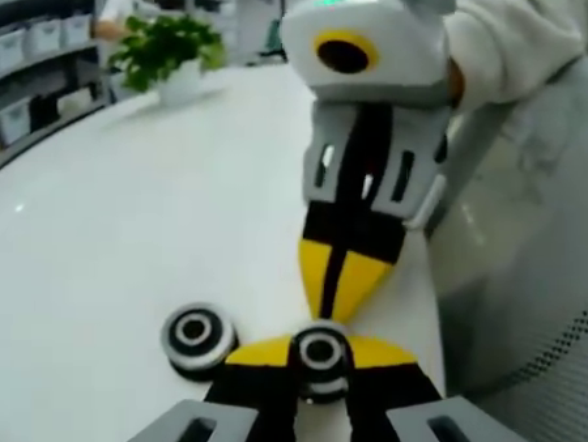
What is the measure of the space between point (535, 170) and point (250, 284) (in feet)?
0.787

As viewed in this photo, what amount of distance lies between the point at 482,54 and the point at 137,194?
378mm

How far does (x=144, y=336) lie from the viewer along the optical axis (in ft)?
0.492

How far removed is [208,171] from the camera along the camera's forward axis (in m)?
0.330

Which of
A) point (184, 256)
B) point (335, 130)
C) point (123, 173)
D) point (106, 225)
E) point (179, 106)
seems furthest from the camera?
point (179, 106)

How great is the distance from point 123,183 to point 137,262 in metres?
0.182

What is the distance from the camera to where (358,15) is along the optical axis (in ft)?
0.266

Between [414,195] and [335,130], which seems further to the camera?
[335,130]

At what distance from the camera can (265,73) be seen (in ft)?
3.955

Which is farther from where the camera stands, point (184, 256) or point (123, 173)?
point (123, 173)

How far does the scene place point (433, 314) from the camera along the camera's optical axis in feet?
0.498

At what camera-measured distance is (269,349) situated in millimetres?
97

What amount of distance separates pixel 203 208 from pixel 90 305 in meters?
0.144

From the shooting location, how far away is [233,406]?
0.212 ft

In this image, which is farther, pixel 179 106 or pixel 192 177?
pixel 179 106

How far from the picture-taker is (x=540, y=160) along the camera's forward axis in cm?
15.4

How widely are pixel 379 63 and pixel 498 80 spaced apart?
0.142 m

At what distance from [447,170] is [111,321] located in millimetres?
319

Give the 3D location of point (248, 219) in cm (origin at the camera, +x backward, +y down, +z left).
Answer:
(-24.7, -0.2, 4.0)

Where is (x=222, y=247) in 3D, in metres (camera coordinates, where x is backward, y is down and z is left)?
(-0.217, 0.022, 0.057)

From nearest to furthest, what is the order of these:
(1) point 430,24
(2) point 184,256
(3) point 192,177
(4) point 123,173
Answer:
(1) point 430,24 < (2) point 184,256 < (3) point 192,177 < (4) point 123,173

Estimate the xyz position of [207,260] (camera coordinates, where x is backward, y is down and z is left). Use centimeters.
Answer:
(-20.6, 3.1, 6.7)

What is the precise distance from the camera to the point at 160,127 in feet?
1.796
